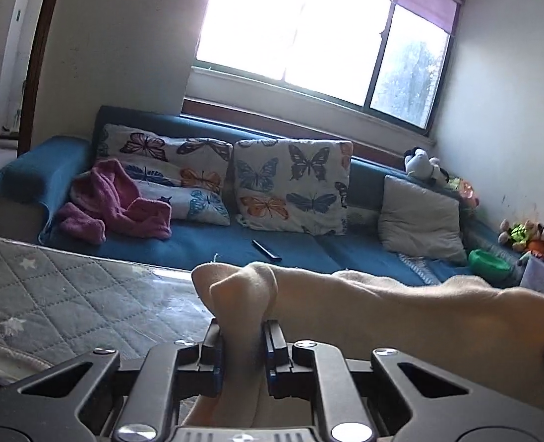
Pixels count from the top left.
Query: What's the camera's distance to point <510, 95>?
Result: Relative to the camera, point <510, 95> sits at a depth of 214.5 centimetres.
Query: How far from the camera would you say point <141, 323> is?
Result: Point <141, 323> has a depth from the camera of 34.5 centimetres.
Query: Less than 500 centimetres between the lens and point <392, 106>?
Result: yes
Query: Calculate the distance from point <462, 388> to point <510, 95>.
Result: The straight-line distance between point <462, 388> and point <510, 95> is 283.5 centimetres.
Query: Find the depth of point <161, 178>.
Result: The range from the camera to point <161, 178> is 154.5 centimetres.
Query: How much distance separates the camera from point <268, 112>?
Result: The camera is separated from point <268, 112> by 250.2 centimetres.
